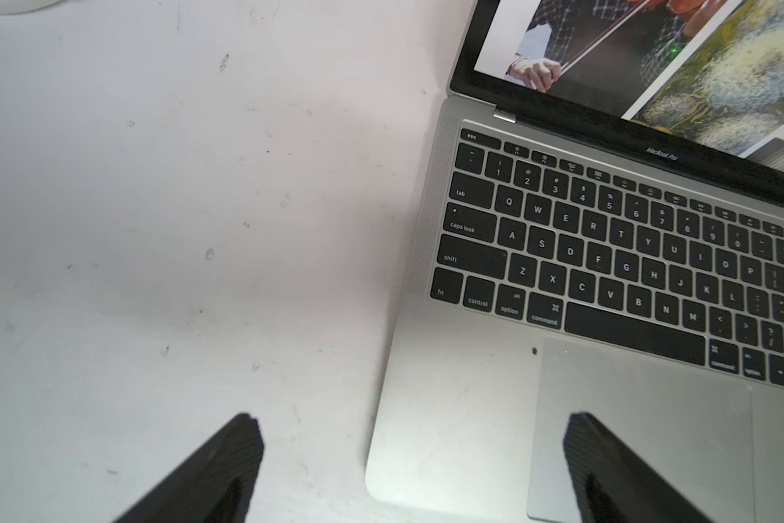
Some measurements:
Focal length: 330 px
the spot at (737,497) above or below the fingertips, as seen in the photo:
below
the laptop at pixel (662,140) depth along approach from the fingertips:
16.3 centimetres
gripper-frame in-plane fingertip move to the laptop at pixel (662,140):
16.5 centimetres right / 4.3 centimetres up
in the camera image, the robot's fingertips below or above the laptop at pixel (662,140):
below
